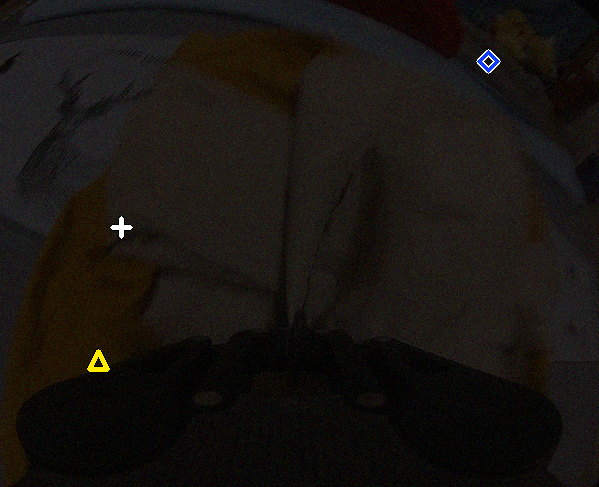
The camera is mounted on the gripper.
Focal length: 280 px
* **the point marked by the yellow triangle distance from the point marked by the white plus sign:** 8.3cm
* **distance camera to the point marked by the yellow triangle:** 12.6cm
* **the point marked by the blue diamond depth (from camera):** 73.4cm
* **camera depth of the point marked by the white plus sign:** 14.9cm
